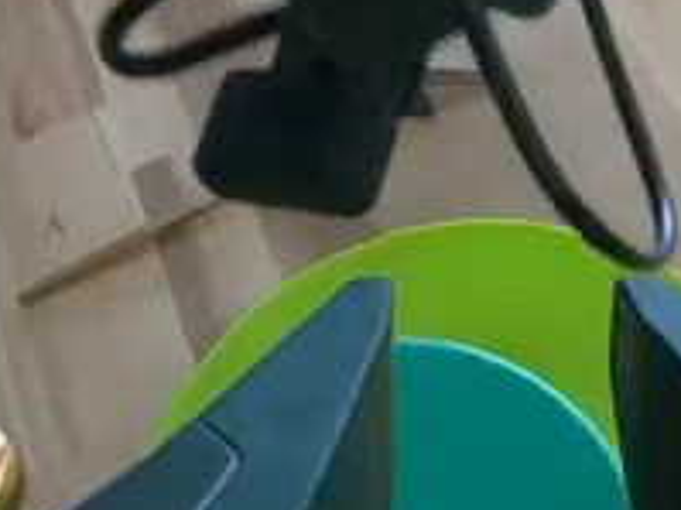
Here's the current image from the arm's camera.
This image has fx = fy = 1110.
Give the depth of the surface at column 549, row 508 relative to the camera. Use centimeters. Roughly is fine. Its depth is about 34 cm.
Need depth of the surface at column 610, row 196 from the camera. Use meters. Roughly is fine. I'd estimate 0.45 m.
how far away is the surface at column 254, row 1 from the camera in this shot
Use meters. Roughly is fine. 0.53 m, roughly.
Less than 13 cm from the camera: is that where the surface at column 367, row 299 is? Yep
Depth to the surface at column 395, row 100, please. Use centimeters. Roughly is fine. Maybe 36 cm.
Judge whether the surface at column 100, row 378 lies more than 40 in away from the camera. Nope
